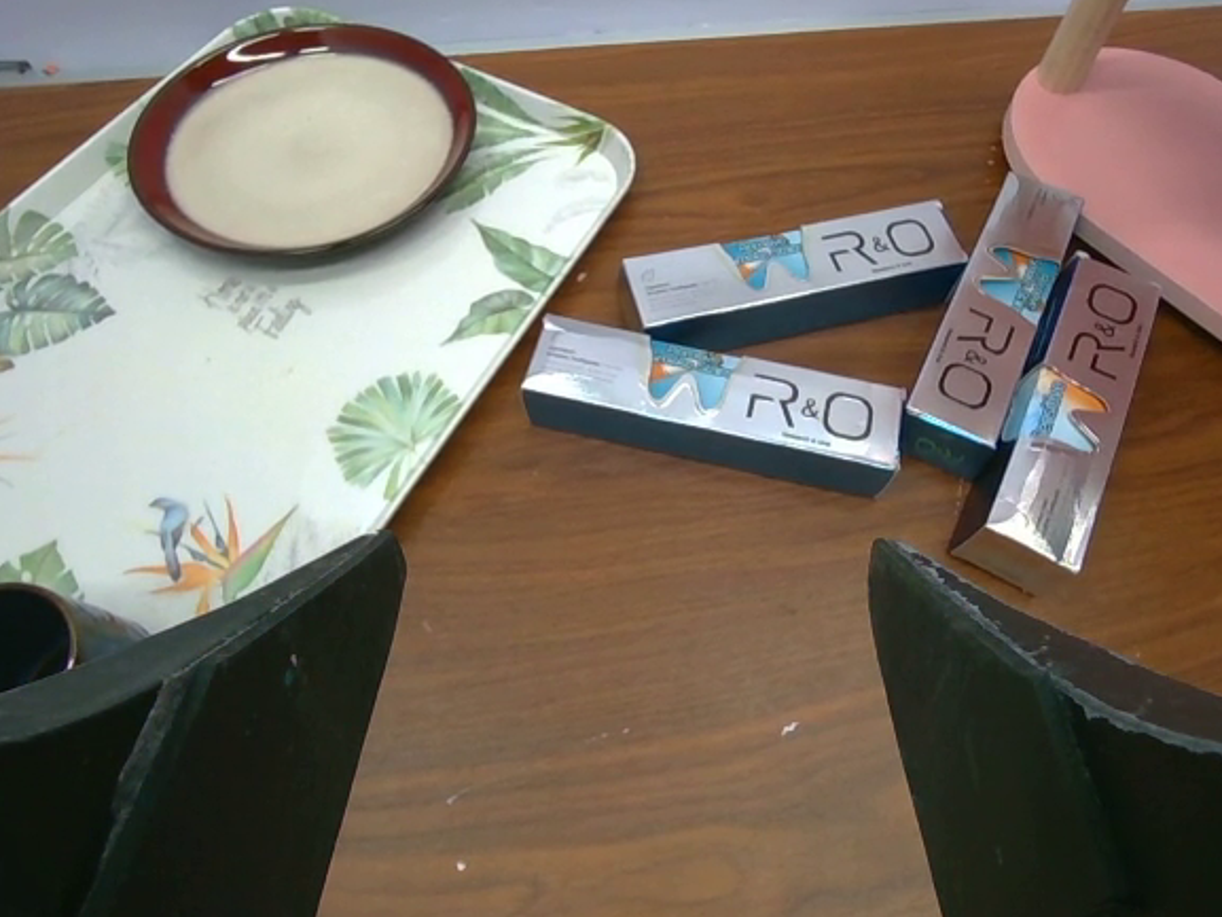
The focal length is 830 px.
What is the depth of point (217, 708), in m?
0.088
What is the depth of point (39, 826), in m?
0.063
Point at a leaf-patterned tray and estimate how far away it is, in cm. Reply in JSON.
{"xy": [206, 418], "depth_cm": 42.4}
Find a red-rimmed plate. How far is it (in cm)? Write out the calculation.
Pixel: (306, 140)
Endpoints: (130, 173), (473, 109)
Apparent span = √((473 - 130)² + (173 - 109)²) = 349 px
True span ≈ 20.1 cm
Depth = focal length · true span / apparent span = 830 · 20.1 / 349 = 47.8 cm
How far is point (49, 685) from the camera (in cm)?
8.3
